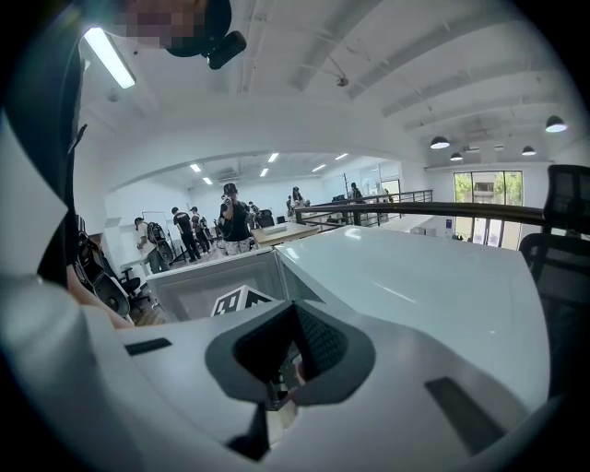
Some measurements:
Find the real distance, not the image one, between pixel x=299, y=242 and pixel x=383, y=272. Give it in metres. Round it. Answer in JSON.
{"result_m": 0.22}
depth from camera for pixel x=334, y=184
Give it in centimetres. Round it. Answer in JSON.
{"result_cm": 489}
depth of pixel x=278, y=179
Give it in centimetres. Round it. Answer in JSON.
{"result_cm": 493}
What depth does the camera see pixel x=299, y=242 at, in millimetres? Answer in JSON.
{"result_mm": 348}
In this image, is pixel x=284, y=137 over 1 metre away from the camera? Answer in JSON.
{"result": true}
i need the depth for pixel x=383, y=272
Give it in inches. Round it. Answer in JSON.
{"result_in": 6}
